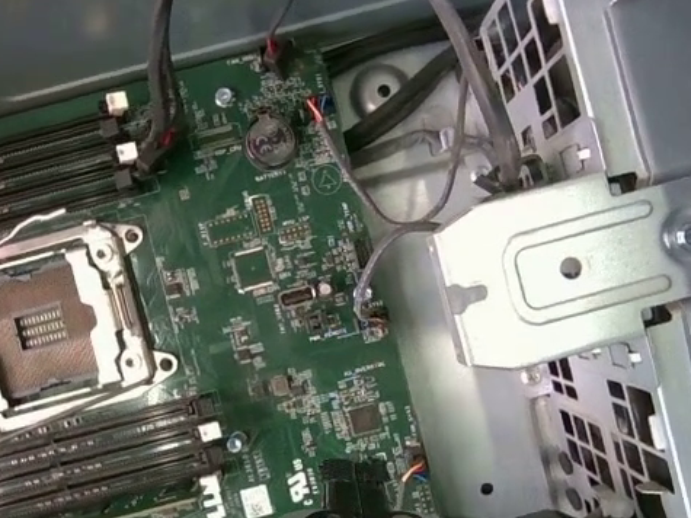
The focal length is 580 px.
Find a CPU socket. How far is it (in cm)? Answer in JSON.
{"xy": [35, 317], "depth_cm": 24.1}
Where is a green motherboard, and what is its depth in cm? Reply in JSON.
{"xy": [249, 256], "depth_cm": 24.4}
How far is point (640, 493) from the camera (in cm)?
19.5
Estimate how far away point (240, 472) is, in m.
0.245
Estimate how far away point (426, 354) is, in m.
0.260
